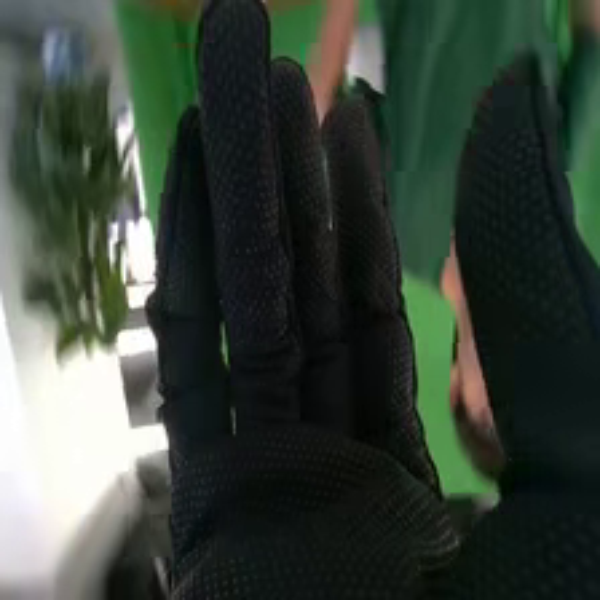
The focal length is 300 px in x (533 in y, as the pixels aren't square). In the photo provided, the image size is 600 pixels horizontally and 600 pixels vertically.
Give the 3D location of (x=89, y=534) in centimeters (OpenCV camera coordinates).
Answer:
(-202.1, 126.1, 284.0)

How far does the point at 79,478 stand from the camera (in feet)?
9.08

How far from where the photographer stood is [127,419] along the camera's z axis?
3.63 m

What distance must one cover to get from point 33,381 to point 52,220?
2.403 ft

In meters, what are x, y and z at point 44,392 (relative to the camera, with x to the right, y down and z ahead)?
(-2.111, 0.434, 2.444)

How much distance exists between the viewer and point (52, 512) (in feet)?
8.06

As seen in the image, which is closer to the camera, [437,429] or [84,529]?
[437,429]

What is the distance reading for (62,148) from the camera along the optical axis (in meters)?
2.28

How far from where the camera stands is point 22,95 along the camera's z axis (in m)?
2.24

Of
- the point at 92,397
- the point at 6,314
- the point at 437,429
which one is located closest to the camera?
the point at 437,429

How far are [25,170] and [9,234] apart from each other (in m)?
0.29

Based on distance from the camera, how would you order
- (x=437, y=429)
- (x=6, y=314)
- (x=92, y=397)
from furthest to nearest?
(x=92, y=397)
(x=6, y=314)
(x=437, y=429)

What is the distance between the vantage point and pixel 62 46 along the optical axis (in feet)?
7.28

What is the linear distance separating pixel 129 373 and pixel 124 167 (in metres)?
1.64

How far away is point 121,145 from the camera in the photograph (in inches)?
101.78

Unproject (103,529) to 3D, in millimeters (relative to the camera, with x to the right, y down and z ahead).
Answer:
(-2011, 1308, 3015)

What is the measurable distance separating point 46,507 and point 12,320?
0.88m

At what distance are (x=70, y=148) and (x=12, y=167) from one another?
389 millimetres

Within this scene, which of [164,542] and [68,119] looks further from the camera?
[164,542]

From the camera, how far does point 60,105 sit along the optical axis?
2.24 meters

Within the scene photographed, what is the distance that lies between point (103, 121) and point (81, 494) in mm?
1911

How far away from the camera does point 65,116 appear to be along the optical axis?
2.27 metres
